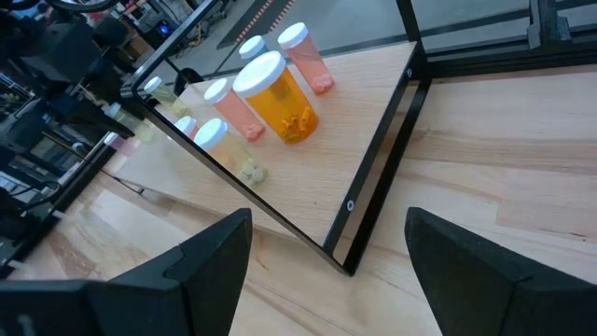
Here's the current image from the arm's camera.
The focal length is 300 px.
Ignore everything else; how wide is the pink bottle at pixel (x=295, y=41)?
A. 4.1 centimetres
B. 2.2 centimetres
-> B.
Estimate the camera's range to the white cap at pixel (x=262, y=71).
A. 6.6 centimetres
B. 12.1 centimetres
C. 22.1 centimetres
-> C.
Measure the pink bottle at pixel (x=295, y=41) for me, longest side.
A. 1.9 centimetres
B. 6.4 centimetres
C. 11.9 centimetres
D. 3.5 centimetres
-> B.
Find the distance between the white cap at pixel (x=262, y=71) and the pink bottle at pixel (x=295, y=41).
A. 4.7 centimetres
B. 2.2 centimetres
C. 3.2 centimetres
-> A.
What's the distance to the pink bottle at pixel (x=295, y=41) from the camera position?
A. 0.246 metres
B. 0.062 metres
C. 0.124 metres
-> A.
